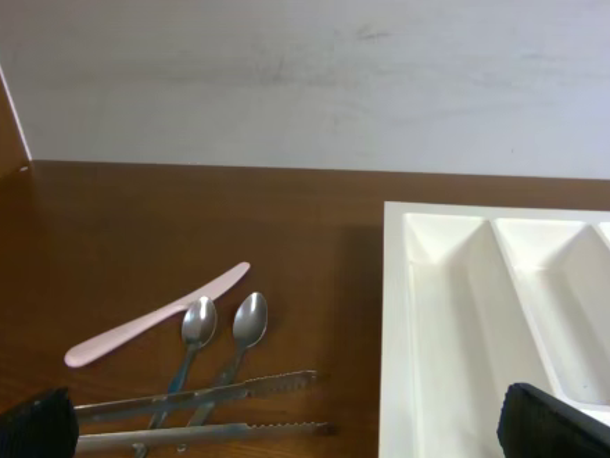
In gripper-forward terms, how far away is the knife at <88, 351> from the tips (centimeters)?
About 20.4 cm.

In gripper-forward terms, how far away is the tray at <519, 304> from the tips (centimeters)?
About 18.7 cm.

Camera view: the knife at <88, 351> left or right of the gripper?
Hmm, left.

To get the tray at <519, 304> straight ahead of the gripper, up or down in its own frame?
In gripper coordinates, the vertical direction toward the tray at <519, 304> is down.

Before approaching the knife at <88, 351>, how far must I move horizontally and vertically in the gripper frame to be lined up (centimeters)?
You'd move 15.6 cm to the left and 14.9 cm down.

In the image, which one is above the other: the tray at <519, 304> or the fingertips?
In the image, the tray at <519, 304> is above the fingertips.

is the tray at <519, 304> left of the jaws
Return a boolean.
false

